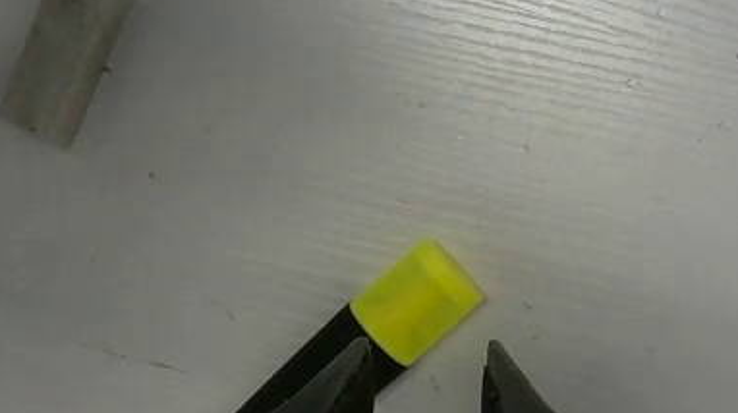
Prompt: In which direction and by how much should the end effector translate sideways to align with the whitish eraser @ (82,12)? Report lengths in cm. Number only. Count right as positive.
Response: -10.7

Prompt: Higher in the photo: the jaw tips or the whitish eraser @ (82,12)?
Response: the whitish eraser @ (82,12)

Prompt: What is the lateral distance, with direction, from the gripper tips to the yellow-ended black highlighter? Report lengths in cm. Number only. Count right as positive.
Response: -0.5

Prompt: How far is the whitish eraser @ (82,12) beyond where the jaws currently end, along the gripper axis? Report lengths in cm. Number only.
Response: 12.1

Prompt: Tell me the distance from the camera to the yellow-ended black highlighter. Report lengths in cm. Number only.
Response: 23.0

